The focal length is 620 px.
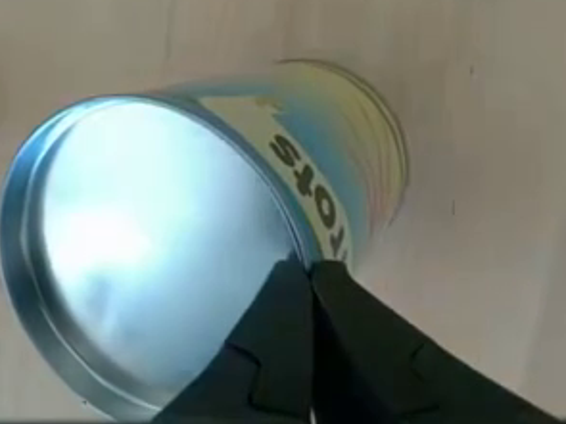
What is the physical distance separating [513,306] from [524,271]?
0.013 meters

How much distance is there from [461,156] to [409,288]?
49 mm

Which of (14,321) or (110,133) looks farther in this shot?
(14,321)

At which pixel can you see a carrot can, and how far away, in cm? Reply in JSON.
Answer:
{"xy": [200, 240], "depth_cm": 11.8}

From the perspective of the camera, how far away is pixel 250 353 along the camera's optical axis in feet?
0.233

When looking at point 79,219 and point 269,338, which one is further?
point 79,219

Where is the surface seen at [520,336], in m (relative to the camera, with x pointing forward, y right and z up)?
(0.217, 0.080, -0.042)

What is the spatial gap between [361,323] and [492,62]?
0.147 m

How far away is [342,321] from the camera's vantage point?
0.270 feet

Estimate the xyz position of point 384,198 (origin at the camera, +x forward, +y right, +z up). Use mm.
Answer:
(176, 28, 4)

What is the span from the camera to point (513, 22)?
198 millimetres

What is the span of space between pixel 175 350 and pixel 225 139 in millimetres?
46

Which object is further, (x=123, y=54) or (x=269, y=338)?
(x=123, y=54)

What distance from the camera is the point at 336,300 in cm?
8.9

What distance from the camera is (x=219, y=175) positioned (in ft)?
0.371

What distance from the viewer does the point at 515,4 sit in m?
0.197

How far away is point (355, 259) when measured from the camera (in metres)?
0.137

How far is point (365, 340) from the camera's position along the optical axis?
77 mm
